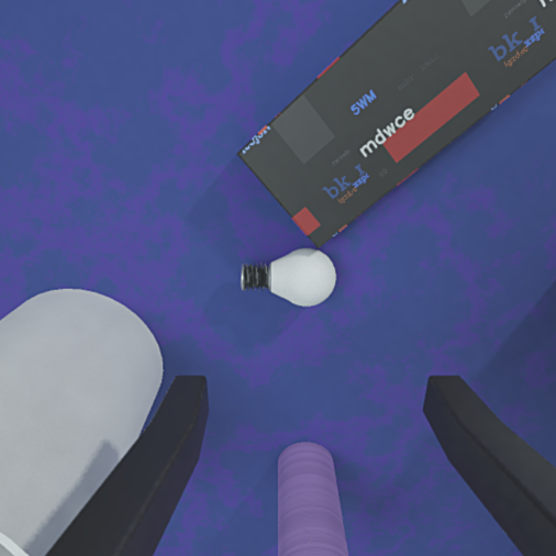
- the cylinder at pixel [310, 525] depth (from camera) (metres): 0.169
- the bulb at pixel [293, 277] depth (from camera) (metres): 0.157
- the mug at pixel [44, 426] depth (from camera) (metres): 0.115
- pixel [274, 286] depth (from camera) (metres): 0.162
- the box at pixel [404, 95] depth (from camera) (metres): 0.135
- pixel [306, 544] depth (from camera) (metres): 0.162
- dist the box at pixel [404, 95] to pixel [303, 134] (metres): 0.035
